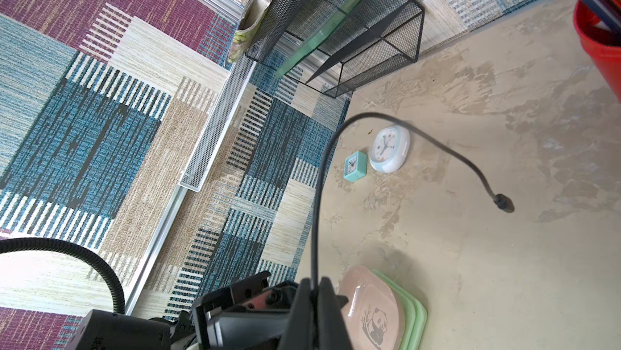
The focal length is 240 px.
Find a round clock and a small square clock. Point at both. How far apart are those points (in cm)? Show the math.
Round clock: pixel (390, 148), depth ≈ 55.0 cm
Small square clock: pixel (356, 162), depth ≈ 65.3 cm
Gap across the image ≈ 6.8 cm
Depth gap = 65.3 − 55.0 = 10.3 cm
Straight-line distance = √(gap across the image² + depth gap²) = √(6.8² + 10.3²) = 12.3 cm
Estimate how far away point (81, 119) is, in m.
0.590
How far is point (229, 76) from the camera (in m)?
0.669
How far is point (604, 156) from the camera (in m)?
0.280
